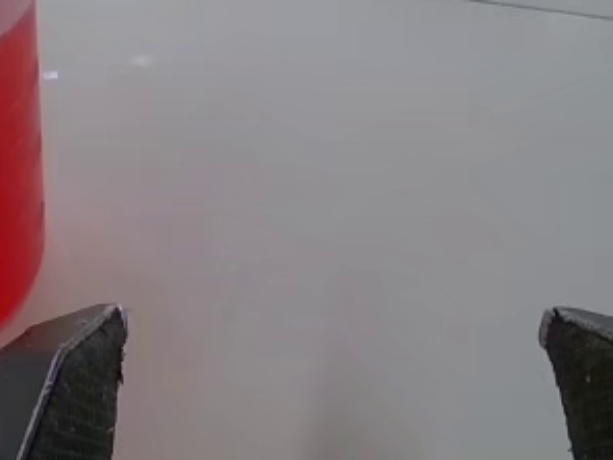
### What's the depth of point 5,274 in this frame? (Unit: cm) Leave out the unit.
14.9

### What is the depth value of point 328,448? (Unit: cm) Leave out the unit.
14.2

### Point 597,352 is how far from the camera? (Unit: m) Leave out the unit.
0.091

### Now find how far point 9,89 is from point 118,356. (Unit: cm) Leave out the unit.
5.8

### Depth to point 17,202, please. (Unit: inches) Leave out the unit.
5.8

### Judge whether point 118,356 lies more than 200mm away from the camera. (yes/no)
No

